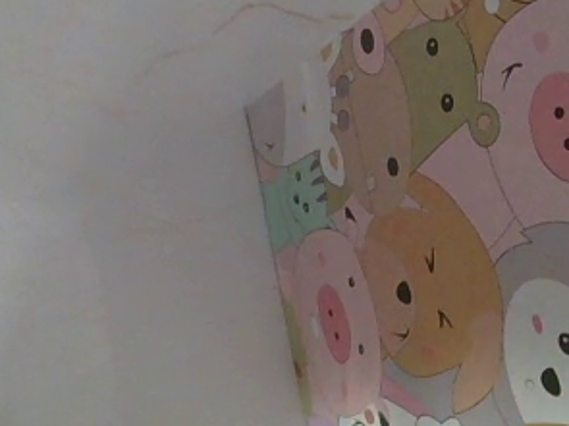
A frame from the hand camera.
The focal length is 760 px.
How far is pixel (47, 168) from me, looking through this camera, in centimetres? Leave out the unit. 28
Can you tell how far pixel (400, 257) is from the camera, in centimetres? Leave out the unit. 25
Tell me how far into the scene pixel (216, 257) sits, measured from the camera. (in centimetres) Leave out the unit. 31
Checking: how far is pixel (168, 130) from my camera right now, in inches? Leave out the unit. 12
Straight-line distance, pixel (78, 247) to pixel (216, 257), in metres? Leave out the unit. 0.06
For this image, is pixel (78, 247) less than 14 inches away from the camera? yes
